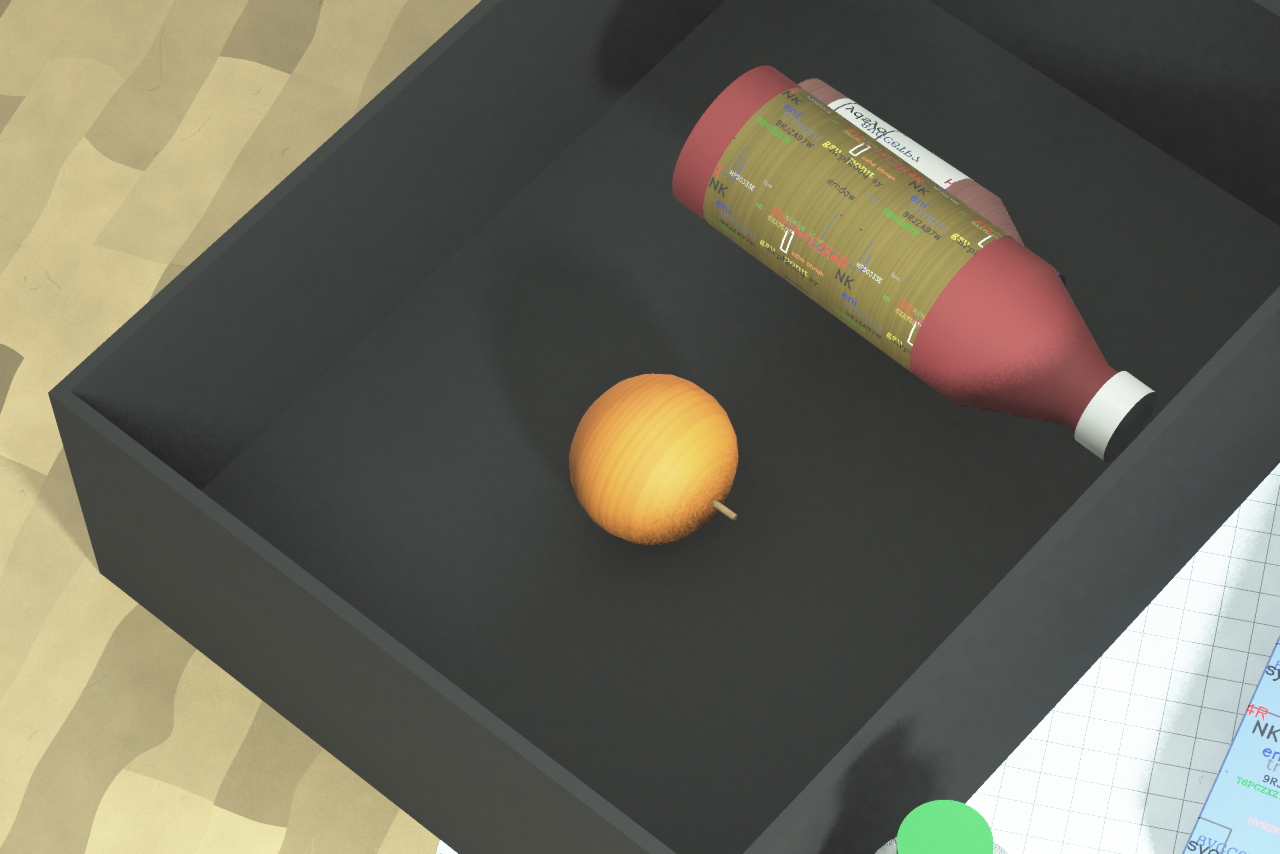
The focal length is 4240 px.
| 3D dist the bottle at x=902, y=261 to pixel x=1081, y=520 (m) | 0.14 |
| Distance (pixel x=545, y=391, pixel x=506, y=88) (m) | 0.11 |
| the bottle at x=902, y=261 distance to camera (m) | 1.49 |
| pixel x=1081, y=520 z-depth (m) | 1.40 |
